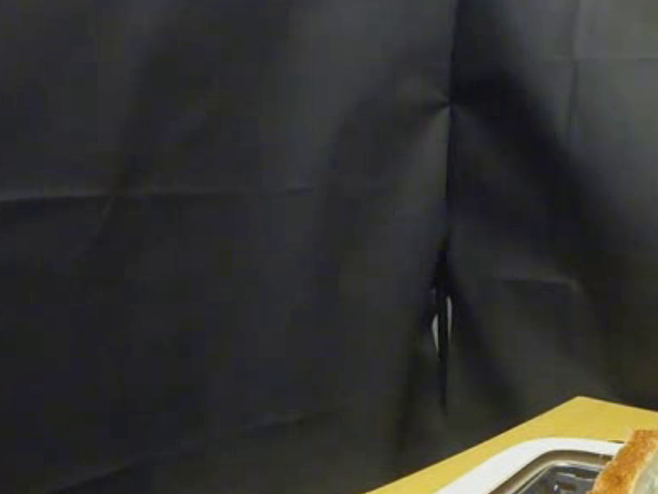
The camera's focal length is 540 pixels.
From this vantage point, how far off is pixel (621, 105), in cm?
65

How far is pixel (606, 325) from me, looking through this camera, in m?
0.67

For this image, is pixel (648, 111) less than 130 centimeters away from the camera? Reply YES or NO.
YES.

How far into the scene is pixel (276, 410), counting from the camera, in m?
0.74

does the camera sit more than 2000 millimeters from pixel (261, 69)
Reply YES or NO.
NO.

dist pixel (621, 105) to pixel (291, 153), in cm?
47

